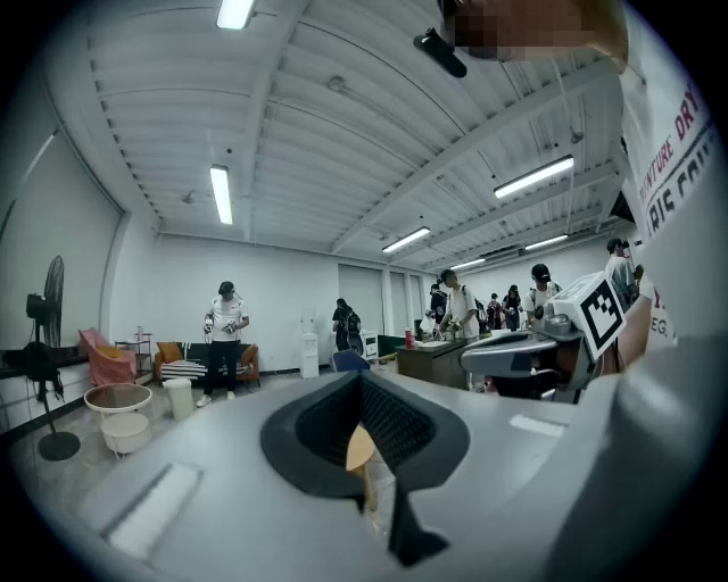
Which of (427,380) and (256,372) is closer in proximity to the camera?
(427,380)

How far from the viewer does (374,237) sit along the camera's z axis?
3.882 m

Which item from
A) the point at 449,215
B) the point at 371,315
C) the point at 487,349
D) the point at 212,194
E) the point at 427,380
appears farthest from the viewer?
the point at 371,315

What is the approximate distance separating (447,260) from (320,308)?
14.253 feet

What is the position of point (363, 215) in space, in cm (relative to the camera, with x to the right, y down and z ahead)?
(4.4, -134.1, 298.8)

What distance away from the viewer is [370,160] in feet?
5.887

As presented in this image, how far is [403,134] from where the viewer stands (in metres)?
1.434

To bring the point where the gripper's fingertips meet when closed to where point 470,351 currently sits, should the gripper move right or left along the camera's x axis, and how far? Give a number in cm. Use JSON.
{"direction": "right", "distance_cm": 12.1}

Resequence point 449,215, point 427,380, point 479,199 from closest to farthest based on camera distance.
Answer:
point 427,380
point 479,199
point 449,215

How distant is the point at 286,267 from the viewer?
3655 millimetres

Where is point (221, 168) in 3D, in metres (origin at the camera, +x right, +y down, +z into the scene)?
(-1.379, -1.185, 1.197)

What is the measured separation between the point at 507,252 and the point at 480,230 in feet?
6.324

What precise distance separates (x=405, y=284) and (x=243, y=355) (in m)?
4.920

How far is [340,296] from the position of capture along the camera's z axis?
4.426 m

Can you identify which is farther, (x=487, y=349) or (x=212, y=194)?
(x=212, y=194)

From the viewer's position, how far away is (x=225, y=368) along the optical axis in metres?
2.096

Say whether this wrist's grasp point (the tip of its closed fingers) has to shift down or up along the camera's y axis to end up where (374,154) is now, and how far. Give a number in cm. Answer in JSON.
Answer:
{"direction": "up", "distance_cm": 162.8}

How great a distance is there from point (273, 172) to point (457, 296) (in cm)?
282.8

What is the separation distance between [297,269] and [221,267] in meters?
1.626

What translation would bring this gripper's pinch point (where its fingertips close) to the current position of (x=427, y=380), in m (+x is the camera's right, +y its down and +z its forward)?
(0.662, 0.880, 1.441)

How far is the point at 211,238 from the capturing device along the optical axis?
2.764 metres

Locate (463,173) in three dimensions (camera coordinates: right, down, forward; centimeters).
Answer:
(144.1, -162.5, 192.9)

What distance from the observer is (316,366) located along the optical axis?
308.8 cm

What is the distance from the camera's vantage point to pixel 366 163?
183.0cm

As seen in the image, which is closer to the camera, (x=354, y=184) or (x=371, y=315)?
(x=354, y=184)

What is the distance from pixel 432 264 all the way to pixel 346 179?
453.8 centimetres

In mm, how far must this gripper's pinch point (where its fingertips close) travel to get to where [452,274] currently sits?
2203
